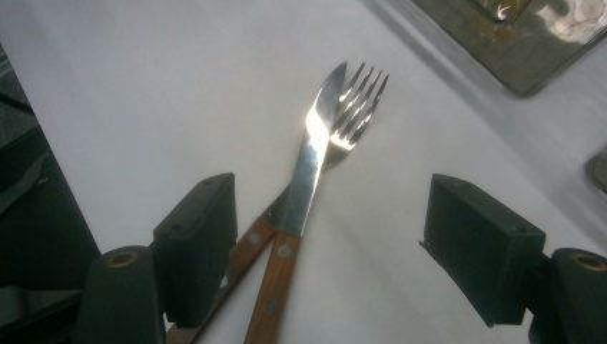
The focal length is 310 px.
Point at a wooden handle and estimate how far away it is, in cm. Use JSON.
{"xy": [264, 326], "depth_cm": 15.4}
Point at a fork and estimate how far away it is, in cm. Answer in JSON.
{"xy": [355, 115], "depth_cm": 18.7}
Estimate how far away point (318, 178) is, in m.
0.17
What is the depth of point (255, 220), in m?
0.18
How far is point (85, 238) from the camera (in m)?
0.25
